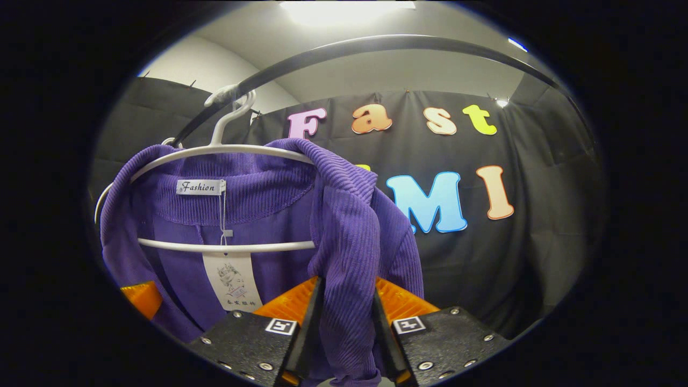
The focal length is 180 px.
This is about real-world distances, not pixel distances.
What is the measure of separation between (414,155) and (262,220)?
792 millimetres

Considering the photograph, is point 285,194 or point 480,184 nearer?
point 285,194

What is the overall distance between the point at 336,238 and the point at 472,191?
0.805 m

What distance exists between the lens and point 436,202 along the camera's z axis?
2.274 ft

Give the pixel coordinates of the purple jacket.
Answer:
[258, 215]

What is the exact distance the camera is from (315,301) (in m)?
0.091

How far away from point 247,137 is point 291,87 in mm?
1666

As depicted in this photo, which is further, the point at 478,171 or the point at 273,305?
the point at 478,171

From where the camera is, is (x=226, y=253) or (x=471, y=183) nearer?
(x=226, y=253)

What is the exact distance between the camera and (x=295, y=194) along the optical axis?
16.0cm

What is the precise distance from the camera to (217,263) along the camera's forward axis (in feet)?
0.379

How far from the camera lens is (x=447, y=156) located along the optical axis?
0.723 m

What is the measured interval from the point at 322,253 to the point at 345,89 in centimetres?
280.4

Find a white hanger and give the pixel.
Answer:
(226, 150)

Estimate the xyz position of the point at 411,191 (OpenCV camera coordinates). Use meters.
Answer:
(0.300, -0.032, 0.737)

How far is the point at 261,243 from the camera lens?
0.466ft

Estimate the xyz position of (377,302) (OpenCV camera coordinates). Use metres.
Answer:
(0.020, 0.076, 0.089)

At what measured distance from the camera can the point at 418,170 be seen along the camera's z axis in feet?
2.458

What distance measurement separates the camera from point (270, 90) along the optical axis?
5.867 feet
